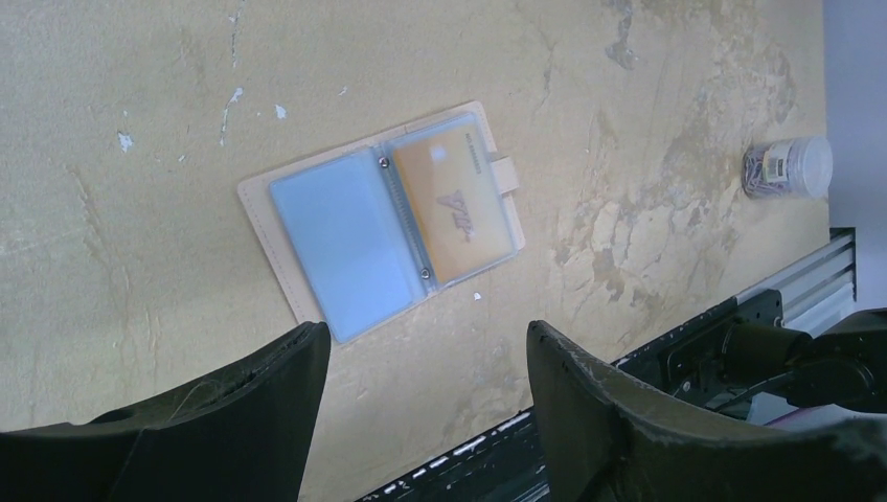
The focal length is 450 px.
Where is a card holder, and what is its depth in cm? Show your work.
Pixel: (383, 219)
Endpoints: (274, 271), (508, 160)
Size in pixels = √((508 - 274)² + (271 - 160)²) = 259 px
Real size ≈ 15.4 cm
Depth = focal length × real size / size in pixels = 450 × 15.4 / 259 = 26.8 cm
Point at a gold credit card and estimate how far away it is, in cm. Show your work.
Pixel: (441, 162)
Endpoints: (432, 134), (480, 268)
Size in pixels = √((480 - 432)² + (268 - 134)²) = 142 px
Real size ≈ 8.6 cm
Depth = focal length × real size / size in pixels = 450 × 8.6 / 142 = 27.3 cm
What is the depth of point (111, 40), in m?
0.197
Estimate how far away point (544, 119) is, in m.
0.322
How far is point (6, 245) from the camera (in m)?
0.185
